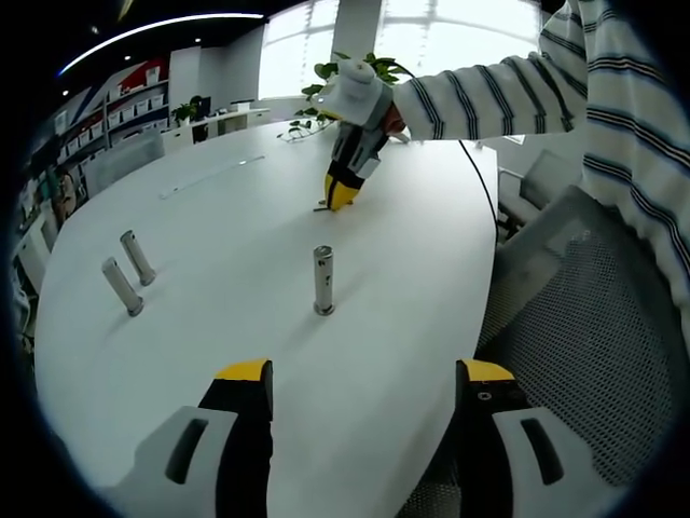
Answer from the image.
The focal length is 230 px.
[request] Determine whether the spot at pixel column 475, row 212 or the spot at pixel column 454, row 231 is closer to the camera.
[reply] The spot at pixel column 454, row 231.
[request] Who's closer to the camera, the spot at pixel column 385, row 309 or the spot at pixel column 297, row 203?
[reply] The spot at pixel column 385, row 309.
[request] distance from camera to the spot at pixel column 270, row 229?
[reply] 276mm.
[request] Is the spot at pixel column 449, row 305 nearer the camera than the spot at pixel column 357, row 183, or is it the reverse?
[reply] The spot at pixel column 449, row 305.
[request] Could you tell me how far apart the spot at pixel column 475, row 212 and the spot at pixel column 297, row 203 really are?
[reply] 326mm.
[request] Let me check the distance from the spot at pixel column 357, row 183 to the spot at pixel column 449, row 305.
[reply] 188mm.
